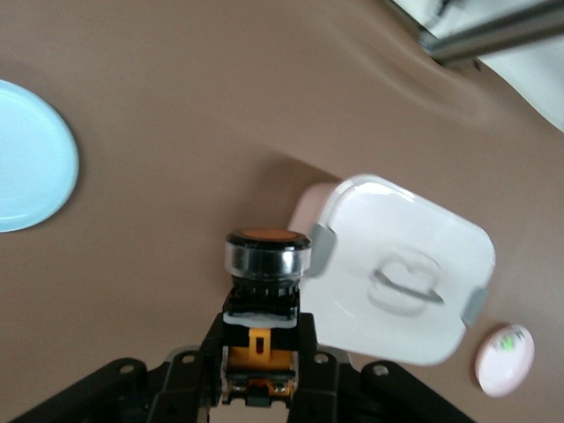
Camera distance of the orange switch seen at [266, 256] (millimeters)? Answer in a sentence.
The orange switch seen at [266, 256] sits about 127 millimeters away.
Camera distance of the spot at pixel [93, 342] (millimeters)? Answer in a sentence.
The spot at pixel [93, 342] sits about 508 millimeters away.
Camera distance of the spot at pixel [269, 285] (millimeters)? Answer in a sentence.
The spot at pixel [269, 285] sits about 130 millimeters away.
Camera distance of the spot at pixel [235, 319] (millimeters)? Answer in a sentence.
The spot at pixel [235, 319] sits about 127 millimeters away.
Camera distance of the spot at pixel [267, 130] (millimeters)? Answer in a sentence.
The spot at pixel [267, 130] sits about 532 millimeters away.
Camera distance of the spot at pixel [82, 96] (millimeters)? Answer in a sentence.
The spot at pixel [82, 96] sits about 440 millimeters away.
Which lies at a shorter distance from the camera: the spot at pixel [200, 234] or the spot at pixel [463, 390]? Answer in a sentence.
The spot at pixel [200, 234] is closest.
